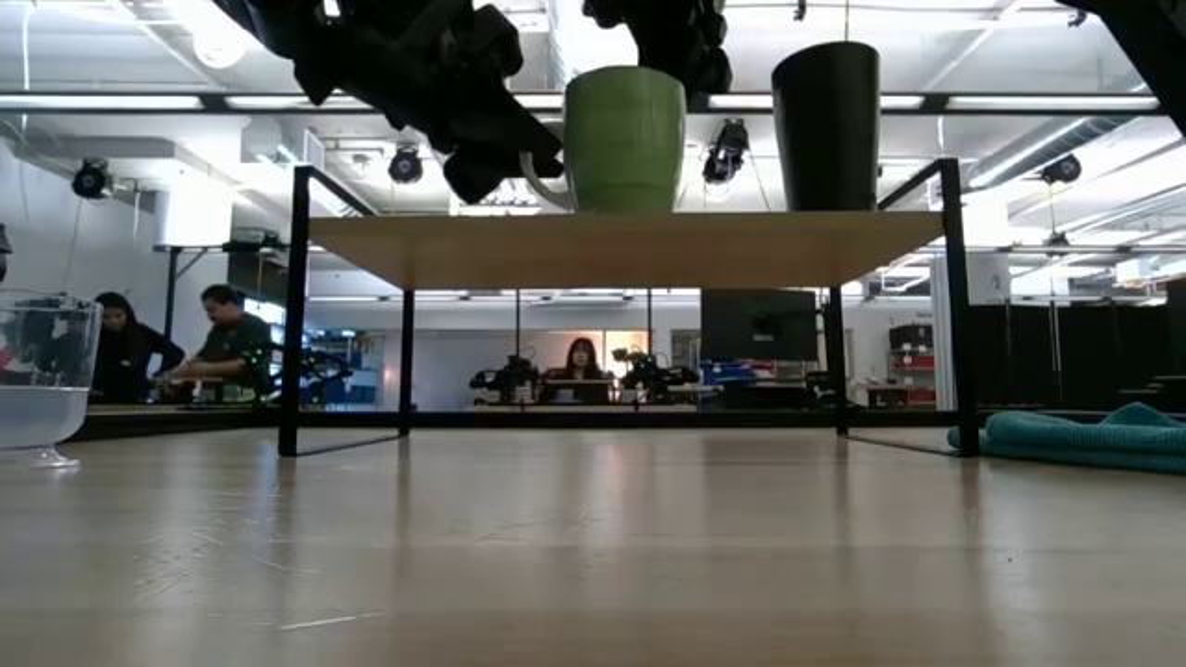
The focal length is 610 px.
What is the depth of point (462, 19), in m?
0.41
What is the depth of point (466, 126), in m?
0.42
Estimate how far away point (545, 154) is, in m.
0.46
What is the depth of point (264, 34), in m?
0.47
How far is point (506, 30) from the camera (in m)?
0.46
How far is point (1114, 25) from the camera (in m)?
0.41
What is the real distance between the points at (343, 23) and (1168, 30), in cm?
55.7
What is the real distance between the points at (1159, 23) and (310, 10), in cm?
57.5
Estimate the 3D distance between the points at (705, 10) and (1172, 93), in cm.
31.3
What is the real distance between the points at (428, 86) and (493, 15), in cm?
11.0
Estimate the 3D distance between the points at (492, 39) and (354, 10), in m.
0.12
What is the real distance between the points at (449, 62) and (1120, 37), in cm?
45.8
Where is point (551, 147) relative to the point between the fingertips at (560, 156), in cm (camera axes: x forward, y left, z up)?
-1.6, 0.6, 0.2
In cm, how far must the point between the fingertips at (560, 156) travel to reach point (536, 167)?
2.2
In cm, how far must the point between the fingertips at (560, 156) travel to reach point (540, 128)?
2.6
